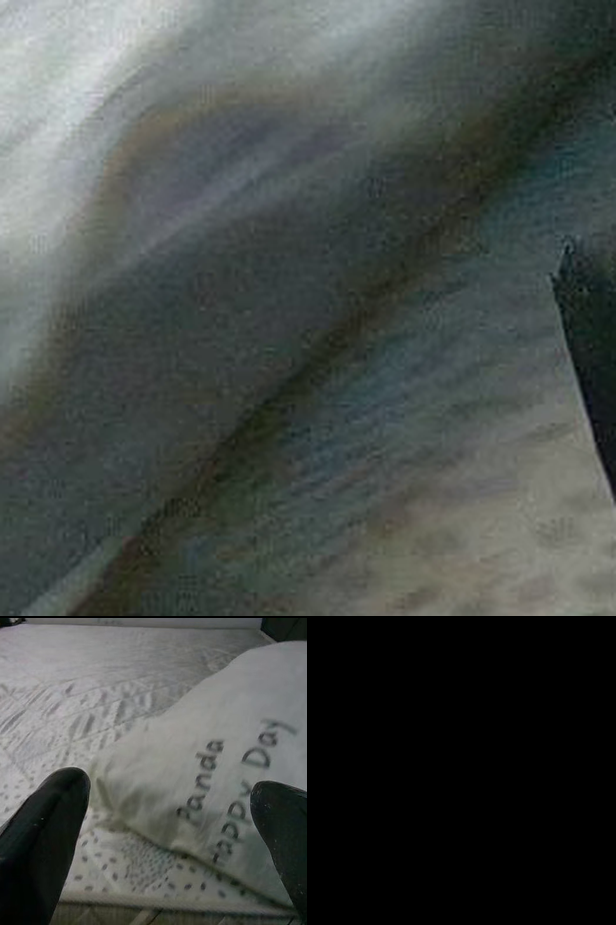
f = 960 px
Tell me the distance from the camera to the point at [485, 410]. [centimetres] 34.3 centimeters.
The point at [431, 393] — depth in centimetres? 34.4 centimeters.
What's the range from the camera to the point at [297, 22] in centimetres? 24.5 centimeters.
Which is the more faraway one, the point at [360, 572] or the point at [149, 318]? The point at [360, 572].
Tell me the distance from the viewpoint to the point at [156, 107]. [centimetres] 21.7 centimeters.
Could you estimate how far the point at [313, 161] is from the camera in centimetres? 24.5 centimeters.
